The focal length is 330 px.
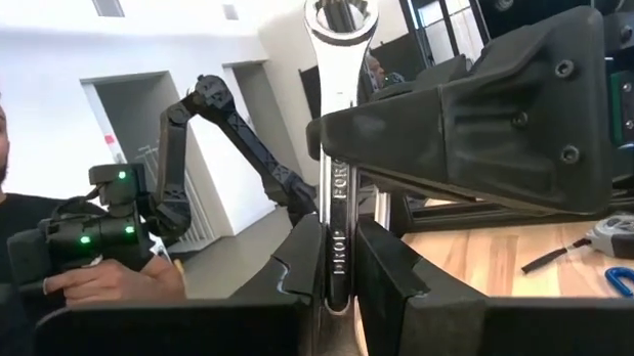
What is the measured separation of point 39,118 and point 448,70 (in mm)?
3359

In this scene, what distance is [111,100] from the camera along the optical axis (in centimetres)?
322.0

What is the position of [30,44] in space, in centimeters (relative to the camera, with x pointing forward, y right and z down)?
(259.8, -228.7, -106.6)

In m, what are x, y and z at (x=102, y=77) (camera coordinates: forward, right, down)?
(2.991, -1.957, -0.923)

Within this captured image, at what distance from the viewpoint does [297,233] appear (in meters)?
0.09

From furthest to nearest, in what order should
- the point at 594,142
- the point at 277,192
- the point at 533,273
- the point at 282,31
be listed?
the point at 282,31 > the point at 277,192 > the point at 533,273 > the point at 594,142

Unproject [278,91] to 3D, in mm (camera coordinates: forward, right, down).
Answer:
(4490, -528, -1174)

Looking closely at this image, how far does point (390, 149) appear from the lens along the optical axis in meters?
0.09

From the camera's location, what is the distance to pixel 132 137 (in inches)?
131.37

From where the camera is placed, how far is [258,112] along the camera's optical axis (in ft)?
14.45

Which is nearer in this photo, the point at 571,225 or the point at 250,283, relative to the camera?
the point at 250,283

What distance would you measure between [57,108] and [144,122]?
815mm

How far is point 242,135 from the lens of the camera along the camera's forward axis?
0.70 m

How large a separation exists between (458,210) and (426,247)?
100 millimetres

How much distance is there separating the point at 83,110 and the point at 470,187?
348.5 centimetres

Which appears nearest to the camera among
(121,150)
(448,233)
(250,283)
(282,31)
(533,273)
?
(250,283)

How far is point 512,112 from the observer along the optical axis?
0.10m

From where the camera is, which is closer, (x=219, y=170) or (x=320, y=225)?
(x=320, y=225)

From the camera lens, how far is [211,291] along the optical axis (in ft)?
9.27

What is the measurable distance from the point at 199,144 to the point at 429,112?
3835mm

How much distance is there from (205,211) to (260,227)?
687mm

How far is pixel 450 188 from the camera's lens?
9.9cm

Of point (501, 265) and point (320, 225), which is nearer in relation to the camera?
point (320, 225)
